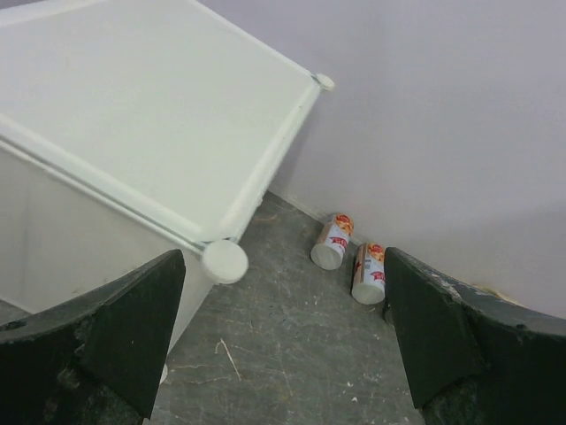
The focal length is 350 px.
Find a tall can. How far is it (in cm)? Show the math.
Pixel: (327, 252)
Edges: (320, 234), (346, 247)
Apparent size = sqrt((346 - 320)**2 + (247 - 234)**2) = 29 px
Physical size ~ 6.1 cm
Distance = focal length * physical size / apparent size = 350 * 6.1 / 29 = 73.6 cm
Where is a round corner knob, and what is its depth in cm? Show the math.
Pixel: (225, 258)
Edges: (202, 262), (248, 262)
Apparent size = 248 - 202 = 46 px
Physical size ~ 3.5 cm
Distance = focal length * physical size / apparent size = 350 * 3.5 / 46 = 26.6 cm
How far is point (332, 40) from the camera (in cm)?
58.9
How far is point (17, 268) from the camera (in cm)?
37.8
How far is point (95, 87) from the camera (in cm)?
31.4
